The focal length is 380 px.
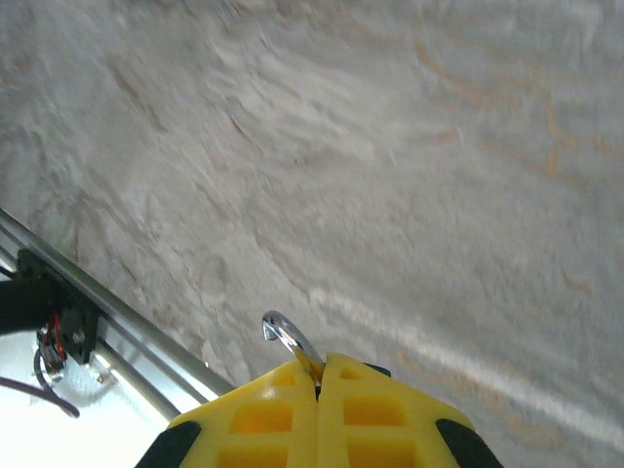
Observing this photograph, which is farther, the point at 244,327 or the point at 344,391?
the point at 244,327

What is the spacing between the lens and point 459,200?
7.14 inches

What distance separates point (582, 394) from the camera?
0.156 meters

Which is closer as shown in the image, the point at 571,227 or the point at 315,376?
the point at 315,376

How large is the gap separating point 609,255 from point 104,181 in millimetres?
396

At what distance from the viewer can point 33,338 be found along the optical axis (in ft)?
1.651

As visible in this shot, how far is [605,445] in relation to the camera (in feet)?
0.500

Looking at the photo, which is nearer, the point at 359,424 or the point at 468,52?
the point at 359,424

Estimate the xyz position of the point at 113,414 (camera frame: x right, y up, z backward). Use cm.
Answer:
(-20.0, -18.1, -37.8)

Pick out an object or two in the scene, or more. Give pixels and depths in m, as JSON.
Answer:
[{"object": "small curved silvery metal hook", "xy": [285, 335], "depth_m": 0.084}, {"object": "aluminium rail", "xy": [116, 323], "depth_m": 0.372}]

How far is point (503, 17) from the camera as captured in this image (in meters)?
0.167

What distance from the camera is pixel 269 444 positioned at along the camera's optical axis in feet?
0.194

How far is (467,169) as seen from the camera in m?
0.178

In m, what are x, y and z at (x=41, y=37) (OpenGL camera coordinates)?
(-0.319, 0.231, -0.443)

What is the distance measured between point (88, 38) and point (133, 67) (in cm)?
9.3

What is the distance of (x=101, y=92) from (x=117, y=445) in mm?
351

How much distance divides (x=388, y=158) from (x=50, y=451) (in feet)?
1.835

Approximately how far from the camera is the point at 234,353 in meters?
0.275
